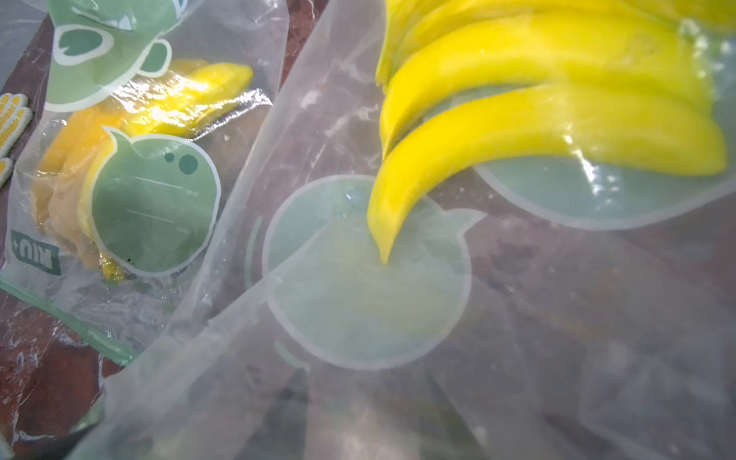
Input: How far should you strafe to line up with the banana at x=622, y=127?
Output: 112 millimetres right
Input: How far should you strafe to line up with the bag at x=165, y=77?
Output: 145 millimetres left
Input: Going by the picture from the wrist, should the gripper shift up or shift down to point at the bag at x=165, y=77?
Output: up
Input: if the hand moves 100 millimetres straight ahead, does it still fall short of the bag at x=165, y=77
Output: yes
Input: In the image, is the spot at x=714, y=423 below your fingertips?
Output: yes
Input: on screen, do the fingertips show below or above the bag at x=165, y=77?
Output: below
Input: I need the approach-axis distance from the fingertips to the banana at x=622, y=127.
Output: around 56 millimetres
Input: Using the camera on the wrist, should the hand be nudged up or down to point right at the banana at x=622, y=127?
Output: up
